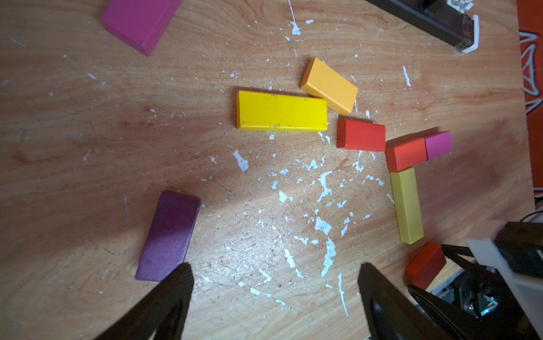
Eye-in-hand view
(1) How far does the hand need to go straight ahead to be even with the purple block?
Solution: ~4.0 cm
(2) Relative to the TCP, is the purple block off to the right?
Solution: No
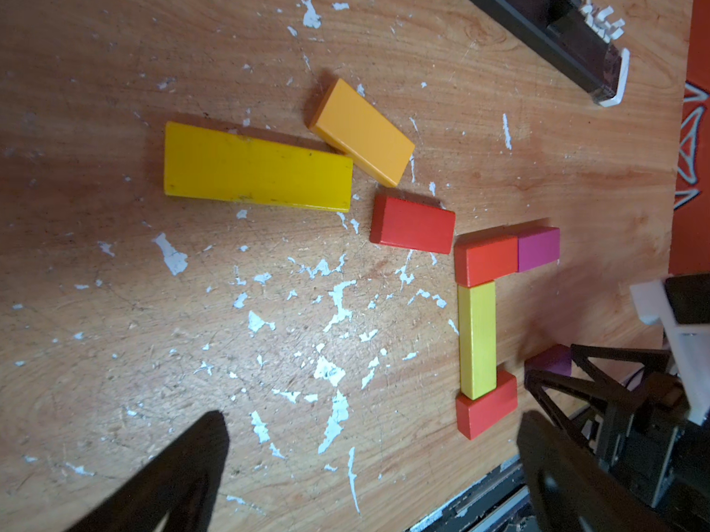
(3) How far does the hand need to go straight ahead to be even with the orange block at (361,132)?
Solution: ~12.5 cm
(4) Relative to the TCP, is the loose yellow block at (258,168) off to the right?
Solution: No
